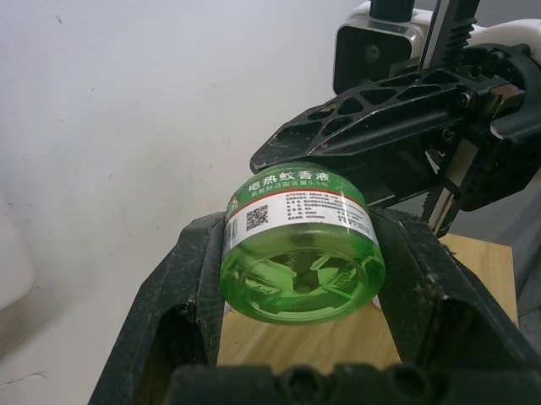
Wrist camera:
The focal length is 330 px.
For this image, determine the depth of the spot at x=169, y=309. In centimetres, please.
6 cm

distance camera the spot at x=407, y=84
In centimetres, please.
11 cm

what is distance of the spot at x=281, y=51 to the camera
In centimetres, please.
39 cm

